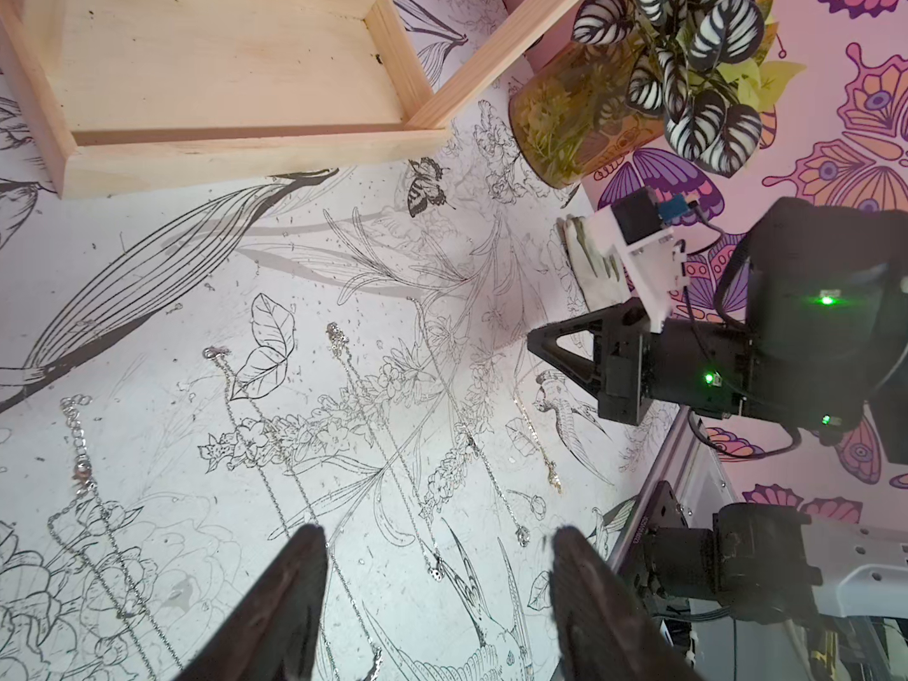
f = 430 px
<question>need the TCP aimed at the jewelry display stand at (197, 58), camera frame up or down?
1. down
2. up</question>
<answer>2.</answer>
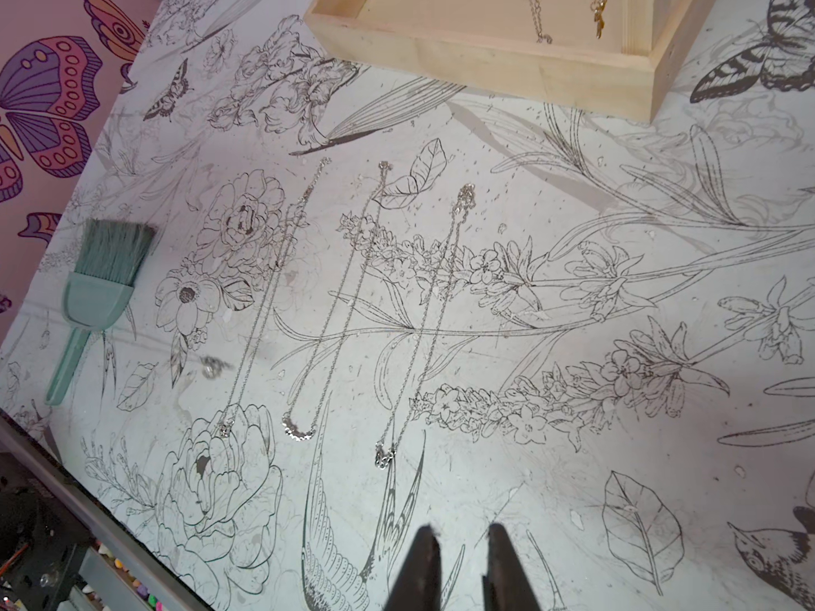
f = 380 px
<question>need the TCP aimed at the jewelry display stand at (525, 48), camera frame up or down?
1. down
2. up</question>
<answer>2.</answer>
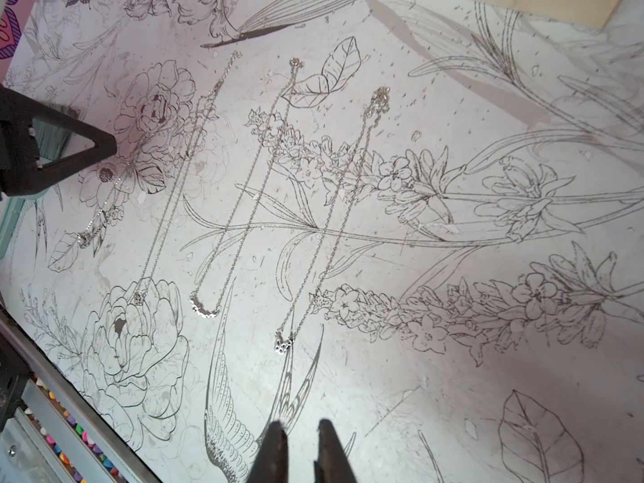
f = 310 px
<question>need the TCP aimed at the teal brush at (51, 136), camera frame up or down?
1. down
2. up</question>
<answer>2.</answer>
